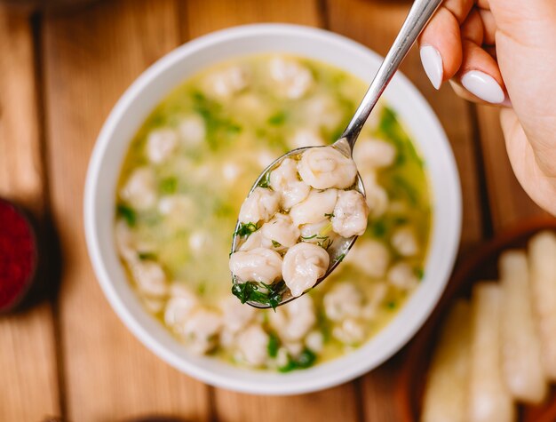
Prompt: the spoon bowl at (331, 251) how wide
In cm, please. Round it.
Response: 4

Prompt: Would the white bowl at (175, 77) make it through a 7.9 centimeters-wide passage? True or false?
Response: false

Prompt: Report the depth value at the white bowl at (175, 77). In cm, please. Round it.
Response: 44

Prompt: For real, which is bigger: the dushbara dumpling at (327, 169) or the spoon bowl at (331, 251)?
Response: spoon bowl

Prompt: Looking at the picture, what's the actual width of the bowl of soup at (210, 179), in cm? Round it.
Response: 16

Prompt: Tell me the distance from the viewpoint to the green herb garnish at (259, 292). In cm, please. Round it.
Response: 37

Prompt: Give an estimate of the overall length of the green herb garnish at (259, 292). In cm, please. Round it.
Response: 2

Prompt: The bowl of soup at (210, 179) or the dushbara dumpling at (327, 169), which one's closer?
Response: dushbara dumpling

